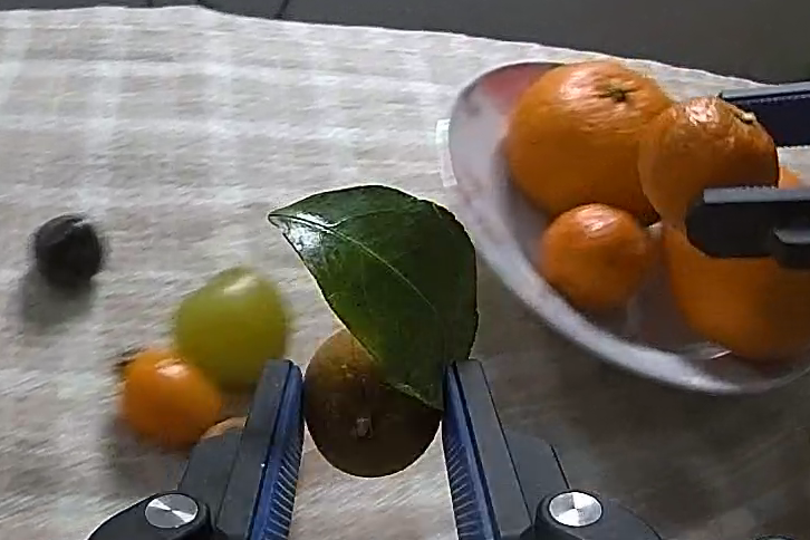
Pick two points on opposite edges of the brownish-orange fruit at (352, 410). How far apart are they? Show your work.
True size ≈ 2.5 cm
Endpoints: (306, 371), (413, 463)
Size in the image = sqrt((413 - 306)^2 + (463 - 371)^2) = 141 px
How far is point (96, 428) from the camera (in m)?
0.171
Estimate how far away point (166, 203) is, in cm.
23.7
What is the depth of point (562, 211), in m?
0.250
